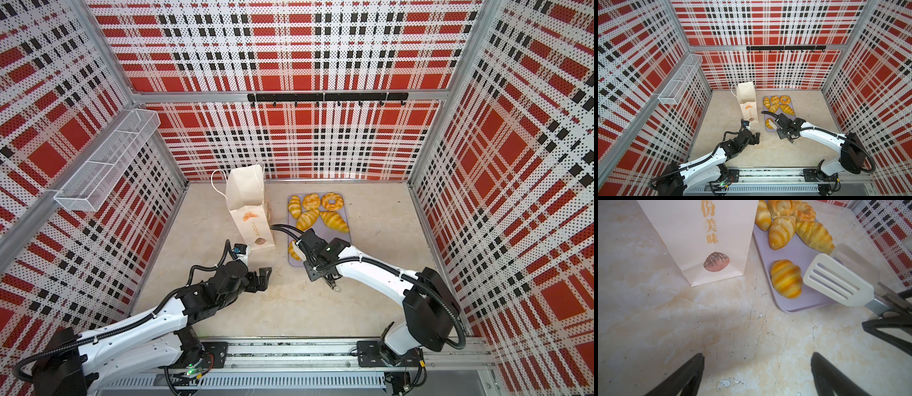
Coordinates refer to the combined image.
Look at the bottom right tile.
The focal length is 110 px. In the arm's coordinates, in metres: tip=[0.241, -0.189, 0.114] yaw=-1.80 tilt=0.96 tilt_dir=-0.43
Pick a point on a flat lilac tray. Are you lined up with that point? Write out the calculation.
Flat lilac tray: at (793, 254)
Where the gripper would land, going straight down: (739, 358)
Gap right in the image: about 0.138 m
Gap up in the image: about 0.246 m
Image right, in the arm's axes = (cos(yaw), sin(yaw)) = (cos(-1.80), sin(-1.80)) = (-0.227, -0.974)
Image up, in the arm's axes = (-sin(yaw), cos(yaw)) = (0.974, -0.227)
Move = gap right * image right + gap up * image up = 0.138 * (-0.227, -0.974) + 0.246 * (0.974, -0.227) = (0.208, -0.190) m
Goal = tip + move = (0.241, -0.189) + (0.208, -0.190) = (0.449, -0.379) m
Length of the move = sqrt(0.208^2 + (-0.190)^2) = 0.282 m
Lined up (within 0.02 m)? 0.282 >= 0.02, so no
